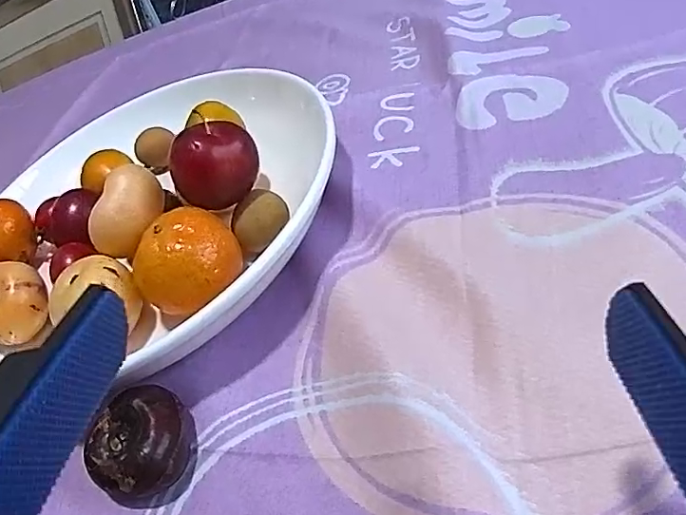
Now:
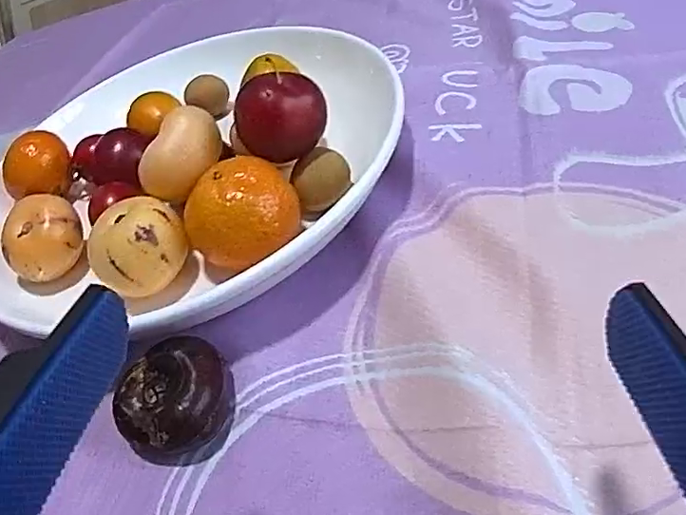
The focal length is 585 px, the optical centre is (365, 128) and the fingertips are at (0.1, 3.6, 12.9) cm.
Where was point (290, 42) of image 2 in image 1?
[228, 86]
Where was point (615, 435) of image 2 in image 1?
[559, 447]
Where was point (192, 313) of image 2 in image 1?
[146, 362]
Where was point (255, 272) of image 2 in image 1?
[200, 317]
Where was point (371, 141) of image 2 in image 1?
[306, 177]
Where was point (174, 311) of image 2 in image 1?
[127, 363]
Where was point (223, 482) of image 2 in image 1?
out of view
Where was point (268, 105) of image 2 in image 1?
[198, 157]
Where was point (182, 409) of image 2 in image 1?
[144, 455]
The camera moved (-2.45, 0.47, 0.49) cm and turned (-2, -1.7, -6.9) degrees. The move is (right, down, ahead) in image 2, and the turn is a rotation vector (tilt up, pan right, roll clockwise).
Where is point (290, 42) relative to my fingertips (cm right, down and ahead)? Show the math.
Same point in image 1: (228, 86)
Lens distortion: small
Without the rotation = (228, 86) rotated by (2, 1.7, 6.9) degrees = (253, 51)
Parallax in x = 253 - 290 = -37 px
Pixels from centre = 253 - 365 = -112 px
Depth = (focal length * move right - pixels from centre * move ahead) / parallax = (585 * (-2.45) - (-112) * 0.49) / (-37) = (-1433.25 - (-54.88)) / (-37) = -1378.37 / (-37) = 37.3 cm
Right of the camera ~ -4.9 cm
Down from the camera ~ -5.6 cm
From the fingertips = (right, down, depth) - fingertips = (-4.9, -5.6, 37.3) - (0.1, 3.6, 12.9) = (-5.0, -9.2, 24.4) cm
If I closed now, would that point be between the fingertips? no
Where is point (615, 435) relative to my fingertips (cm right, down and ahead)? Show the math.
Same point in image 1: (559, 447)
Lens distortion: too large to triangulate
Depth ~ 15.1 cm
Right of the camera ~ 7.7 cm
Down from the camera ~ 9.5 cm
From the fingertips = (right, down, depth) - fingertips = (7.7, 9.5, 15.1) - (0.1, 3.6, 12.9) = (7.6, 5.9, 2.2) cm
If I closed now, would that point be between the fingertips? no
